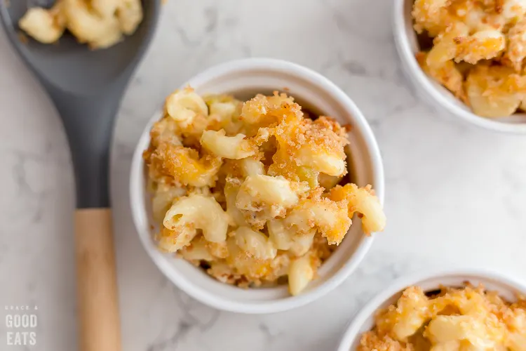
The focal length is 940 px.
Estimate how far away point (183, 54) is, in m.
0.365
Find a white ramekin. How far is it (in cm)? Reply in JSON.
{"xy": [359, 170], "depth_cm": 33.1}
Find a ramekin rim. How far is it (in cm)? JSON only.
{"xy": [287, 300], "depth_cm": 32.7}
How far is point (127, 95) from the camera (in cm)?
36.4
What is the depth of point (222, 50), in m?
0.366
